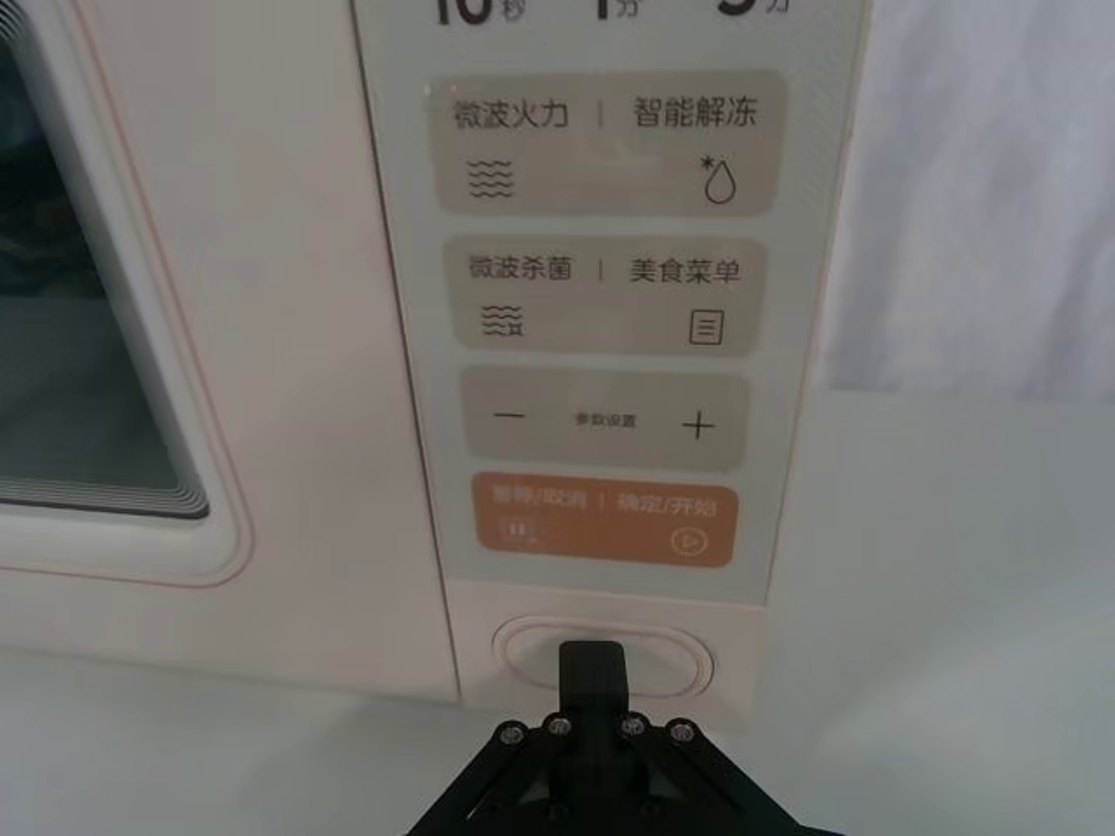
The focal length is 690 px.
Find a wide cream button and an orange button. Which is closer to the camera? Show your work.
Wide cream button: pixel (678, 653), depth: about 17.4 cm
Orange button: pixel (601, 516), depth: about 15.3 cm
Depths: 15.3 < 17.4
Answer: orange button
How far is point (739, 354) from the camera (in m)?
0.128
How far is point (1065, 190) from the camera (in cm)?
37.2
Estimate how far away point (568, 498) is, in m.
0.152
